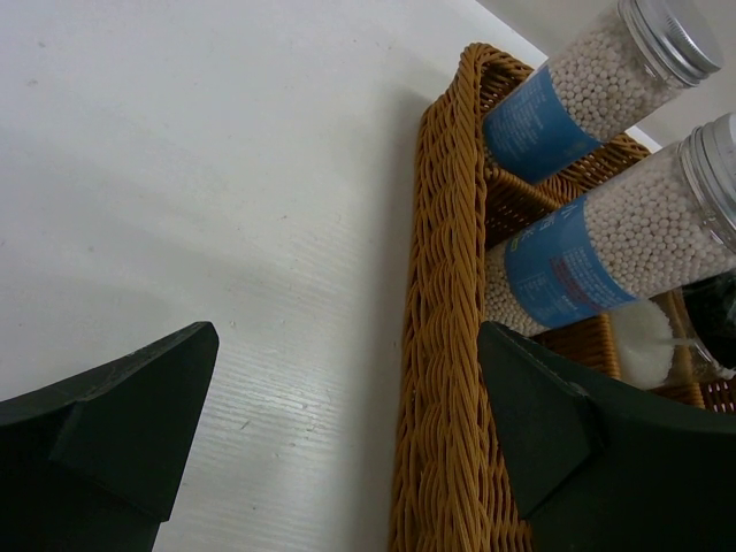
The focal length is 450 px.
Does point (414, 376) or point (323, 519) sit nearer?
point (323, 519)

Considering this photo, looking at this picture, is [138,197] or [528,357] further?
[138,197]

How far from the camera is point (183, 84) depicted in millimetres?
246

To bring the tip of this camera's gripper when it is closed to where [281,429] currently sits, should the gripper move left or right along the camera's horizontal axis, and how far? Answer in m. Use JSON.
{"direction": "left", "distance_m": 0.030}

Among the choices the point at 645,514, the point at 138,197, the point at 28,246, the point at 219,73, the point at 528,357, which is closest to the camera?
the point at 645,514

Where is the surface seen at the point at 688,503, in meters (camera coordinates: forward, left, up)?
(0.056, -0.042, -0.028)

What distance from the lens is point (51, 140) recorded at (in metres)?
0.199

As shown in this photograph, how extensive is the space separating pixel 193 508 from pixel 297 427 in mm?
53

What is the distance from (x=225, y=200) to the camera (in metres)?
0.231

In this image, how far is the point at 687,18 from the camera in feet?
0.684

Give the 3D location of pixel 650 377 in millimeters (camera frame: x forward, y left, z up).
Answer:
(255, -167, -55)

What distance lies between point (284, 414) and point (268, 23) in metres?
0.254

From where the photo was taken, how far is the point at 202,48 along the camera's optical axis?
0.262 meters

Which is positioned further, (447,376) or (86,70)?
(86,70)

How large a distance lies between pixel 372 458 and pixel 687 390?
209mm

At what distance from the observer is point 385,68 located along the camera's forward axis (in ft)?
1.129

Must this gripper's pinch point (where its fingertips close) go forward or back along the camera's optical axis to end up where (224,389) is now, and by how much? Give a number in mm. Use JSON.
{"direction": "forward", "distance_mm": 46}

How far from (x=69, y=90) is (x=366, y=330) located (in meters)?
0.187

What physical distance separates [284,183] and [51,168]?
0.110 metres

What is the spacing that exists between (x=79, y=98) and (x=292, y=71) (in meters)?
0.130

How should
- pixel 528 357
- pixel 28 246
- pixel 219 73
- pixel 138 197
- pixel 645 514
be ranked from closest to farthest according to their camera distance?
pixel 645 514 < pixel 528 357 < pixel 28 246 < pixel 138 197 < pixel 219 73

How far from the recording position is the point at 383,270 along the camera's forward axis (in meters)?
0.265

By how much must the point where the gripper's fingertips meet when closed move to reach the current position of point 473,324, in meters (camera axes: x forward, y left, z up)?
(0.046, -0.054, -0.002)

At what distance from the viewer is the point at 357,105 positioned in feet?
1.018

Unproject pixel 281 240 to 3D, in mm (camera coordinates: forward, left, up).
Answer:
(238, 42, 22)

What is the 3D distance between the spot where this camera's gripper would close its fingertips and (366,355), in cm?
9.0

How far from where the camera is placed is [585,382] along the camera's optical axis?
3.49 inches
